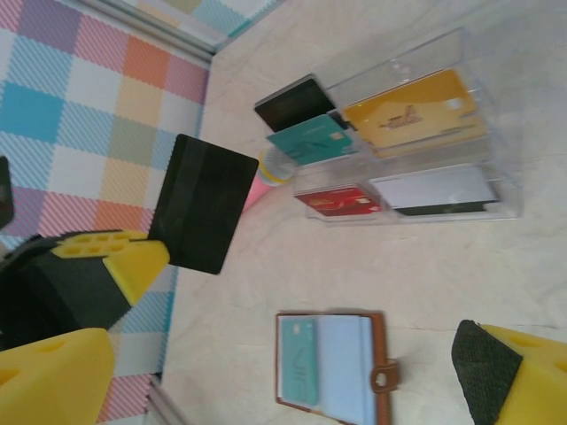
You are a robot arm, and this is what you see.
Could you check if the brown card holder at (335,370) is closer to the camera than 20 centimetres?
No
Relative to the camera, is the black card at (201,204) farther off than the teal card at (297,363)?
No
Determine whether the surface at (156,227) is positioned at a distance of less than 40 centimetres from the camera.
Yes
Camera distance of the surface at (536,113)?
25.4 centimetres
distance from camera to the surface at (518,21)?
27.5 centimetres
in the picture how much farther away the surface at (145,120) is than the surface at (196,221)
51.0 centimetres
